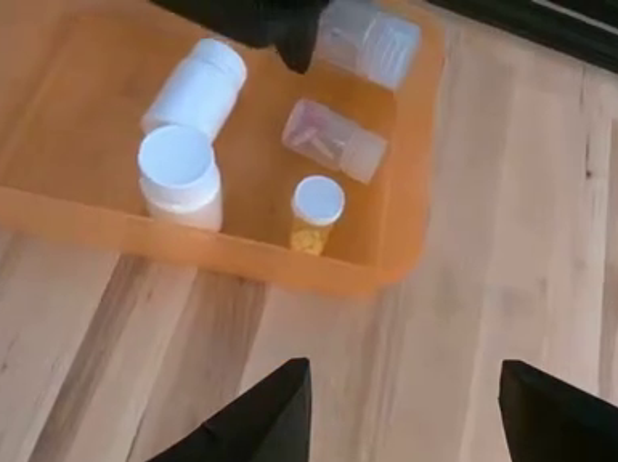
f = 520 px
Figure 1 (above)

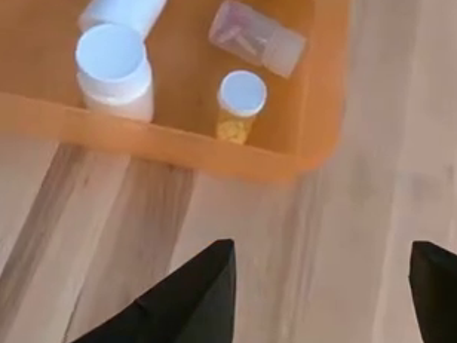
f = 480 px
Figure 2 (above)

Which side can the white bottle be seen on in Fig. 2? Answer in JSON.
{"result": "left"}
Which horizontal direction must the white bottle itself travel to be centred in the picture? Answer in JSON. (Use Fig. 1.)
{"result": "right"}
